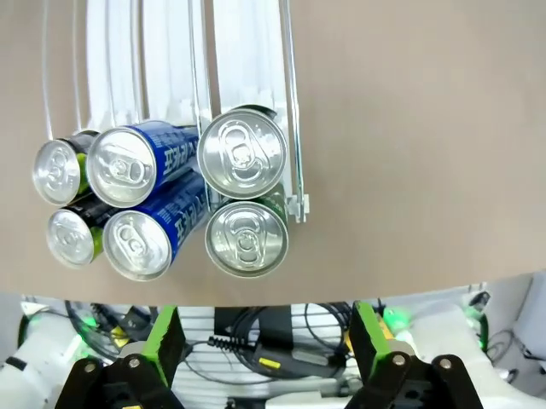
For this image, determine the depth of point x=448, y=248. 34.5cm
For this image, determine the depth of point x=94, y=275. 36.7cm
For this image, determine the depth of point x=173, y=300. 37.2cm
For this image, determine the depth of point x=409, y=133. 30.4cm
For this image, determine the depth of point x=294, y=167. 31.5cm
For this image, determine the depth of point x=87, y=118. 30.1cm
